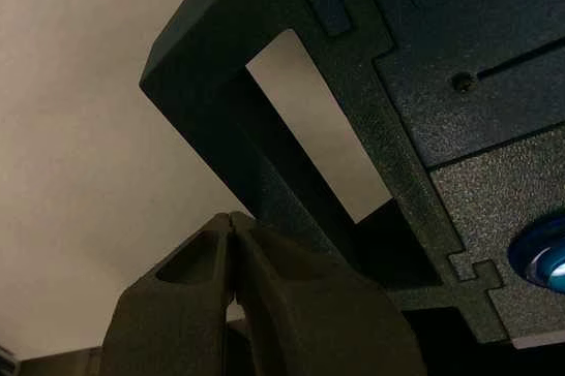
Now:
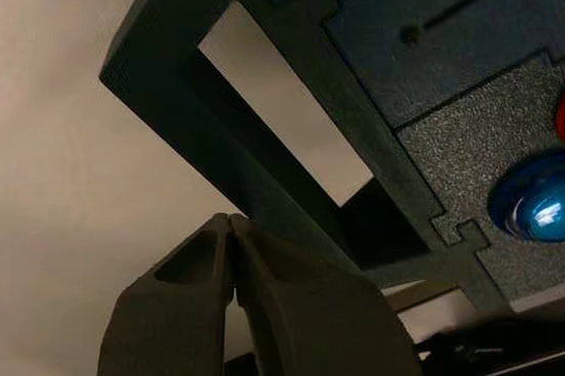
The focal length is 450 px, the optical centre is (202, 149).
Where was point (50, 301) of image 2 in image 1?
[150, 191]
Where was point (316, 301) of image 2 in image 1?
on the gripper
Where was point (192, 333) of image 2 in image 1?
on the gripper
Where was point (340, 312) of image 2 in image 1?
on the gripper
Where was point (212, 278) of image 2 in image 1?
on the gripper
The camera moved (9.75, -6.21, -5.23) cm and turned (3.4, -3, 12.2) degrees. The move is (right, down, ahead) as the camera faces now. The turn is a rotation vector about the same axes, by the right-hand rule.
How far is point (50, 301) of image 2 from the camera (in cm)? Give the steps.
Same point in image 1: (150, 191)
Lens distortion: small
With the camera's turn undone = (150, 191) rotated by (-3.4, 3, -12.2) degrees = (186, 225)
Parallax in x = 186 − 50 = 136 px
Pixels from centre = 186 − 202 = -16 px
Depth = (focal length × move right − pixels from centre × move ahead) ÷ parallax = (450 × 9.75 − (-16) × (-5.23)) ÷ 136 = (4387.5 − 83.68) ÷ 136 = 4303.82 ÷ 136 = 31.6 cm
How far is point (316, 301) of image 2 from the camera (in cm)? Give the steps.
Same point in image 1: it moves with the camera, so can't triangulate
Estimated depth ≈ 8.0 cm
